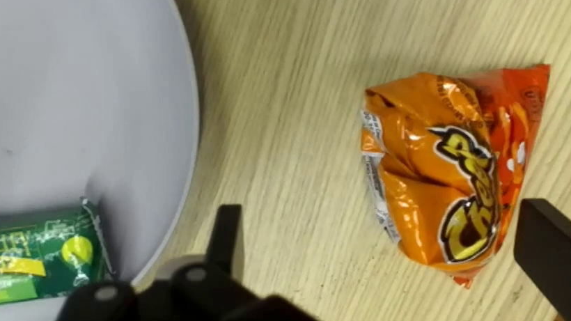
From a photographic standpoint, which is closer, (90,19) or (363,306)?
(90,19)

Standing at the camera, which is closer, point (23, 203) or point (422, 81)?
point (422, 81)

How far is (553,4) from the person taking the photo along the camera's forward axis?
0.245 meters

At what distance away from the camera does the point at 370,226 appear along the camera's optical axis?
0.902 ft

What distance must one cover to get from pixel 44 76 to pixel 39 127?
0.085 feet

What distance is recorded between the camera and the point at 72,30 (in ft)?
0.785

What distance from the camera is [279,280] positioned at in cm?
28.2

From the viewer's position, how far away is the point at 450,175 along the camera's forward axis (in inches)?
8.17

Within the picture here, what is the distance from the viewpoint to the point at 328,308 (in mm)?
287

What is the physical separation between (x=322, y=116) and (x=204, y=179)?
7.0 centimetres

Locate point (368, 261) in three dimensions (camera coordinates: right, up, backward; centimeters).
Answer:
(4.6, -5.6, -28.0)

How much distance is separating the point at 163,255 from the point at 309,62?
12.9 centimetres

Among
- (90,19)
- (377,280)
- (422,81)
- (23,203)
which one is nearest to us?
(422,81)

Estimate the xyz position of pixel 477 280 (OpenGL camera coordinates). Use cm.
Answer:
(10.8, -6.8, -28.6)

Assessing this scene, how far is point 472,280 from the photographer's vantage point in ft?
0.903

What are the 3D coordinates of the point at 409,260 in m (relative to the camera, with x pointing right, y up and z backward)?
(0.068, -0.056, -0.281)

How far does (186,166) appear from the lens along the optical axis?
0.249 meters

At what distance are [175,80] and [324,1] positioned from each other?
0.080 m

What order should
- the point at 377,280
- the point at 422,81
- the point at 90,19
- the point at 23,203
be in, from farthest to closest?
the point at 377,280, the point at 23,203, the point at 90,19, the point at 422,81

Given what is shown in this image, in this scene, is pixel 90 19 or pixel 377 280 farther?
pixel 377 280

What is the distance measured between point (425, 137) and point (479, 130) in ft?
0.066

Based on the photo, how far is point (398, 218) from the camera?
0.215 meters

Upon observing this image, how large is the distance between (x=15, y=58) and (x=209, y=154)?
102 millimetres
